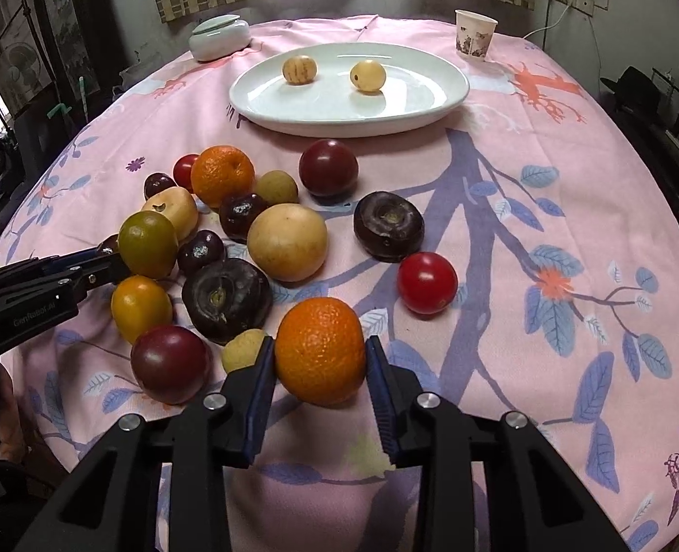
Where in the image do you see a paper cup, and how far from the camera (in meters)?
[475,34], 0.320 meters

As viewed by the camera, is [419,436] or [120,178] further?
[120,178]

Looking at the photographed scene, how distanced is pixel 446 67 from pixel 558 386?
1.122 ft

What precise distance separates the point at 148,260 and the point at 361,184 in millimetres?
151

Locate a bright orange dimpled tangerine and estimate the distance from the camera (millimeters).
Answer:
[320,351], 105 millimeters

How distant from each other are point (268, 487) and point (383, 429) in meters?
0.057

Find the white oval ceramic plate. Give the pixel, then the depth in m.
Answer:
[404,102], 0.265 m

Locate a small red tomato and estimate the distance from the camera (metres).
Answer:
(428, 283), 0.139 metres

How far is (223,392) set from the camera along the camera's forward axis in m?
0.084

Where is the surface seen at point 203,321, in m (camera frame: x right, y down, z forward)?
(-0.069, 0.024, 0.141)

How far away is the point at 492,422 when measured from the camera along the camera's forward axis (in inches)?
2.89

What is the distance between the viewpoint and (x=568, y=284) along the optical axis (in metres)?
0.148

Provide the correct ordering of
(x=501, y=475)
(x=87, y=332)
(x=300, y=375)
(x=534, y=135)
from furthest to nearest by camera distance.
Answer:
(x=534, y=135) > (x=87, y=332) > (x=300, y=375) > (x=501, y=475)

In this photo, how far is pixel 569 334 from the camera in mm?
131

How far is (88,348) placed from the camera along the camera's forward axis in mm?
136

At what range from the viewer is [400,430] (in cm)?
7.2

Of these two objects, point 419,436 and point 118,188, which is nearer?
point 419,436

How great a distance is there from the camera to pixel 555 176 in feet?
0.658

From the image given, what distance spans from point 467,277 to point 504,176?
0.110 metres

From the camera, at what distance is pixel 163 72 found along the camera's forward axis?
0.455 m

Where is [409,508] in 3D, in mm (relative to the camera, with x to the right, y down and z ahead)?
(29, 89, 87)
